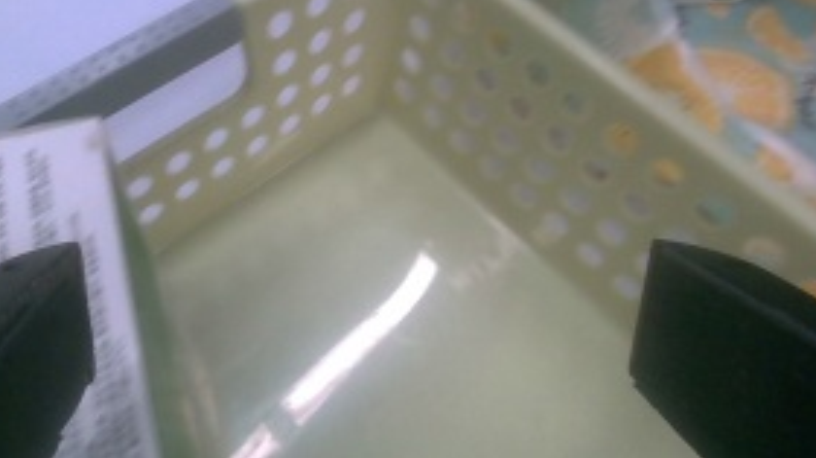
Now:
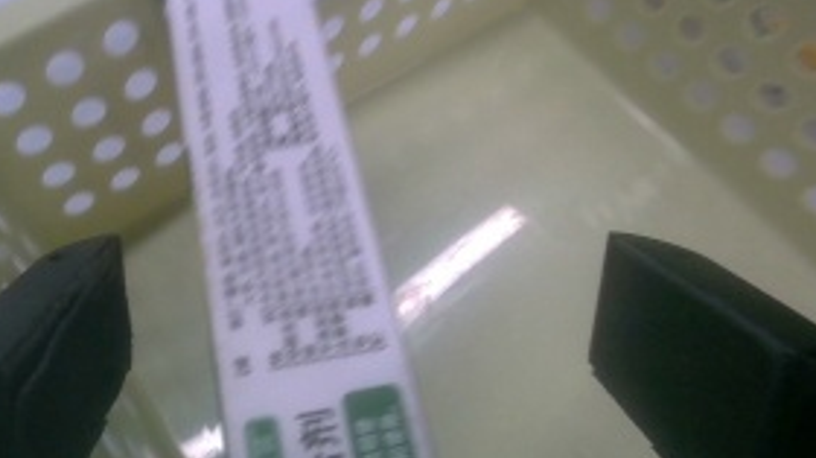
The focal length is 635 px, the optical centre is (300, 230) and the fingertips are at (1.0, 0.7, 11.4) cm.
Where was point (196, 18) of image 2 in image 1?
[4, 217]
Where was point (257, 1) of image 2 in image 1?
[60, 195]
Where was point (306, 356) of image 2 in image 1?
out of view
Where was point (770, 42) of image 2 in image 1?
[563, 156]
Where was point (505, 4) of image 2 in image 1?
[355, 110]
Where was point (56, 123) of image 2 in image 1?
out of view
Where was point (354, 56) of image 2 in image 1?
[208, 179]
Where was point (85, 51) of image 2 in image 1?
out of view
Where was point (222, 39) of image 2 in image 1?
[27, 236]
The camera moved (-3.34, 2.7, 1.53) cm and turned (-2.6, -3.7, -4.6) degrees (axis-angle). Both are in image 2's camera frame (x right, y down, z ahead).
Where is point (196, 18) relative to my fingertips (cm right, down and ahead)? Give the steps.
Match in image 1: (4, 217)
Lens distortion: small
Corrected for the turn = (4, 217) rotated by (2.6, 3.7, 4.6) degrees = (55, 167)
Parallax in y = 167 - 18 = 149 px
Pixels from centre = 167 - 230 = -63 px
Depth = (focal length * move down - pixels from centre * move ahead) / parallax = (635 * 2.7 - (-63) * 1.53) / 149 = (1714.5 - (-96.39)) / 149 = 1810.89 / 149 = 12.2 cm
Right of the camera = (x - centre x) * depth / focal length = (196 - 300) * 12.2 / 635 = -2.0 cm
Down from the camera = (y - centre y) * depth / focal length = (18 - 230) * 12.2 / 635 = -4.1 cm
From the fingertips = (right, down, depth) - fingertips = (-2.0, -4.1, 12.2) - (1.0, 0.7, 11.4) = (-3.0, -4.8, 0.8) cm
If I closed now, would that point be between the fingertips? no
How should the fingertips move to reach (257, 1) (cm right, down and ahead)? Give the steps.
Match in image 1: (60, 195)
Lens distortion: small
Corrected for the turn = (60, 195) rotated by (2.6, 3.7, 4.6) degrees = (110, 150)
Parallax in y = 150 - 1 = 149 px
Pixels from centre = 150 - 230 = -80 px
Depth = (focal length * move down - pixels from centre * move ahead) / parallax = (635 * 2.7 - (-80) * 1.53) / 149 = (1714.5 - (-122.4)) / 149 = 1836.9 / 149 = 12.3 cm
Right of the camera = (x - centre x) * depth / focal length = (257 - 300) * 12.3 / 635 = -0.8 cm
Down from the camera = (y - centre y) * depth / focal length = (1 - 230) * 12.3 / 635 = -4.4 cm
From the fingertips = (right, down, depth) - fingertips = (-0.8, -4.4, 12.3) - (1.0, 0.7, 11.4) = (-1.8, -5.1, 0.9) cm
If I closed now, would that point be between the fingertips? no
